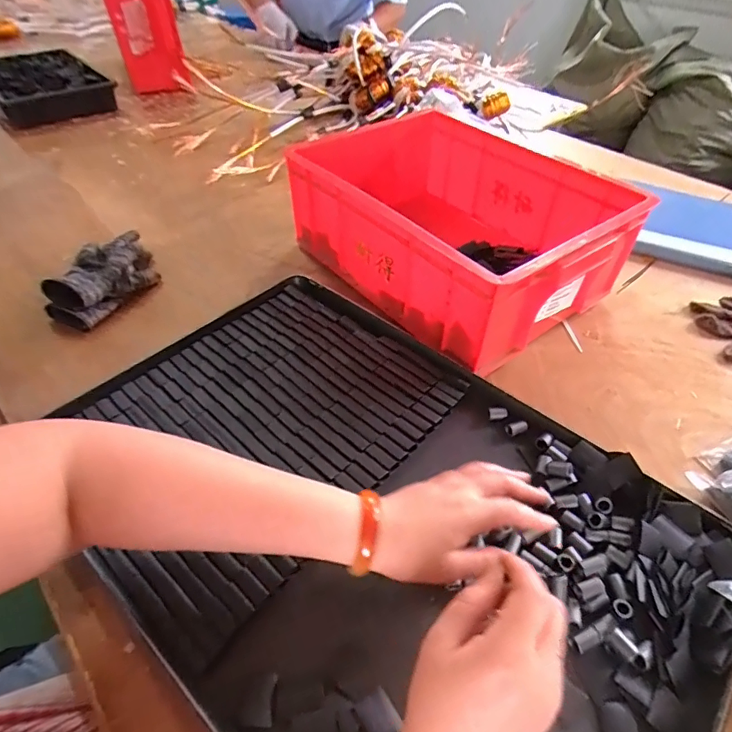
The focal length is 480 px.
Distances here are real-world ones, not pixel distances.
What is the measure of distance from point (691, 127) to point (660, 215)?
1601 millimetres

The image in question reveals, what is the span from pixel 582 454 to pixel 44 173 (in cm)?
112.3

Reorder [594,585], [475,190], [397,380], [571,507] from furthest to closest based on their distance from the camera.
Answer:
[475,190] → [397,380] → [571,507] → [594,585]

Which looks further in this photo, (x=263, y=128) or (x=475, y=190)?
(x=263, y=128)

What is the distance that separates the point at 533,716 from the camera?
27.4cm

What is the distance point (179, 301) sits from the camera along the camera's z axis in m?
0.68

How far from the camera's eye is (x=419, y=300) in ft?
1.92

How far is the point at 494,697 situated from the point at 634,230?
55.6cm

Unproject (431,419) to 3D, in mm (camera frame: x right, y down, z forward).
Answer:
(69, 56, 515)

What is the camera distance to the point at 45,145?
99.6cm

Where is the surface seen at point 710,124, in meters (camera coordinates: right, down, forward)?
(1.437, -1.007, 2.018)

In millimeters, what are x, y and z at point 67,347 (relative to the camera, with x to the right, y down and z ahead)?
(-379, -23, 614)

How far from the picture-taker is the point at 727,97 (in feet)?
6.46

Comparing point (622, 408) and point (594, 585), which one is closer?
point (594, 585)

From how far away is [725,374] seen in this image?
59.4 cm

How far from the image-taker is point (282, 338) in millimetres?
597

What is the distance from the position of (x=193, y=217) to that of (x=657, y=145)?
2.10 metres

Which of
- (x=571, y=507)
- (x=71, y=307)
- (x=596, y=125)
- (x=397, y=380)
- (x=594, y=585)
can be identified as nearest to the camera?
(x=594, y=585)

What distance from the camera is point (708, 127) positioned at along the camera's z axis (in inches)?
79.70

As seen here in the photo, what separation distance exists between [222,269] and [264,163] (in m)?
0.33

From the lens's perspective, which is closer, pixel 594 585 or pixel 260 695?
pixel 260 695

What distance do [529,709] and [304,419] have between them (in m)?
0.32

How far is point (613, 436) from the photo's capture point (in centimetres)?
52.9
